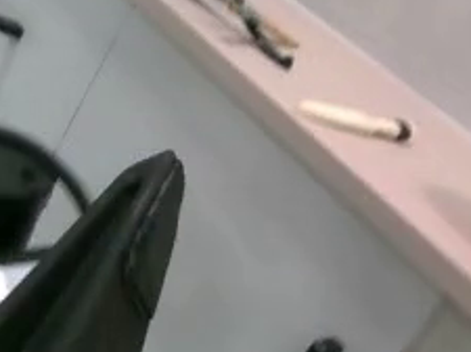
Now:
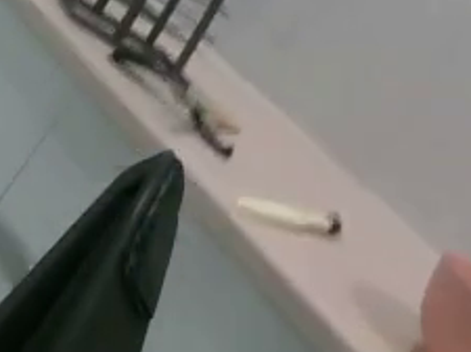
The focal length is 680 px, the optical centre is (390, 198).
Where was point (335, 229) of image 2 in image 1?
[405, 135]
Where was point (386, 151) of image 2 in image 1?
[448, 62]
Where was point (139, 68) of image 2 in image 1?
out of view
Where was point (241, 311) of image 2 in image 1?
[315, 216]
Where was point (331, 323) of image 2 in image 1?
[409, 221]
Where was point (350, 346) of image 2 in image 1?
[431, 243]
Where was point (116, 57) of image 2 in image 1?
out of view
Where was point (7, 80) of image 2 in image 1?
[62, 9]
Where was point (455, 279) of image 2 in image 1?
out of view
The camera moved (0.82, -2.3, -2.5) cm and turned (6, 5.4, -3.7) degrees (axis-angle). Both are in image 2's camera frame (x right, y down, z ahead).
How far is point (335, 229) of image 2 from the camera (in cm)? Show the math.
In image 1: (405, 135)
Lens distortion: small
With the camera's turn undone = (405, 135) rotated by (-6, -5.4, 3.7) degrees = (343, 205)
Disparity in y = 205 - 229 = -24 px
Pixels from centre = 205 - 198 = 7 px
Depth = (focal length · move down - pixels from centre · move ahead) / disparity = (680 · (-2.3) - 7 · (-2.5)) / (-24) = (-1564 - (-17.5)) / (-24) = -1546.5 / (-24) = 64.4 cm
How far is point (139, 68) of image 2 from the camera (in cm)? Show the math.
In image 1: out of view, so can't triangulate
Estimated depth ≈ 67.5 cm
